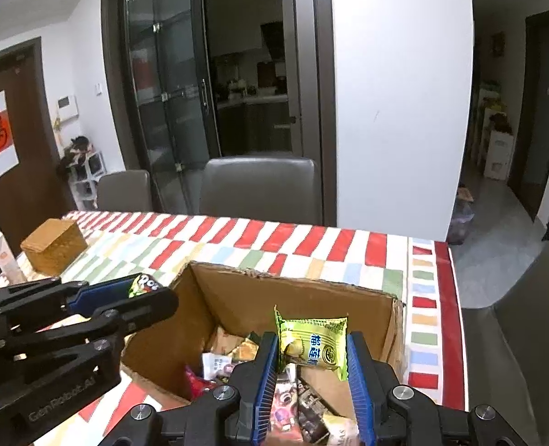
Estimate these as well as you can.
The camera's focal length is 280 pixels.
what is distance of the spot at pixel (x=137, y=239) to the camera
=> 0.688 m
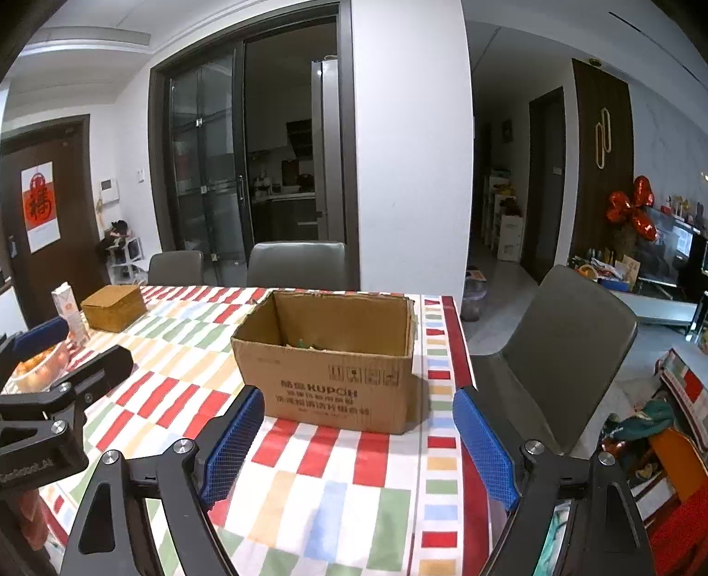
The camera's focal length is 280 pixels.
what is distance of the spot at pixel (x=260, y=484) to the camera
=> 0.284 m
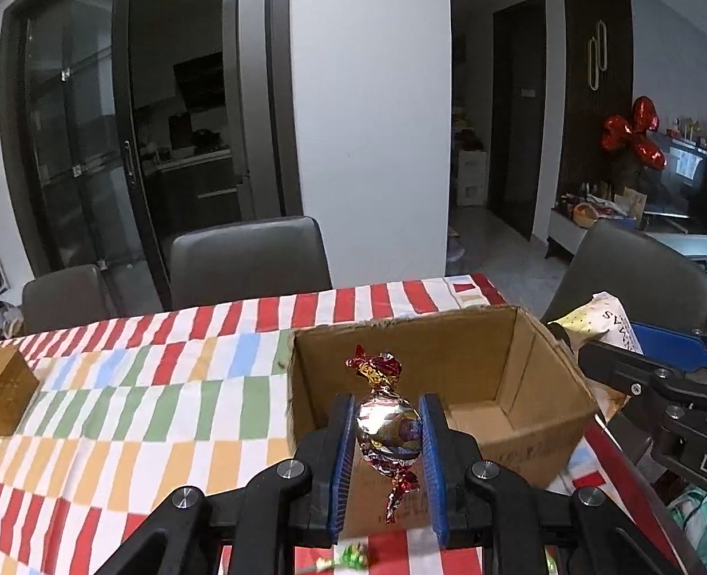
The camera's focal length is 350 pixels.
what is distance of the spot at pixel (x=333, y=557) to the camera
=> 0.252 m
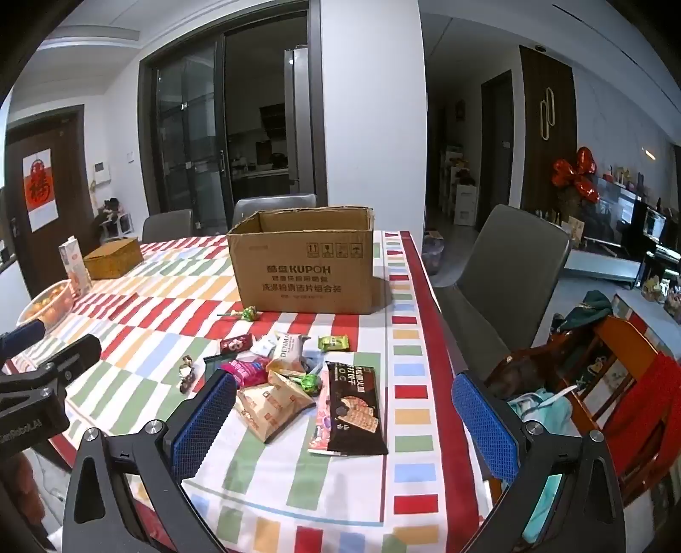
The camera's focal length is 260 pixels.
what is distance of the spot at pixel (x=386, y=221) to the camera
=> 1.554 m
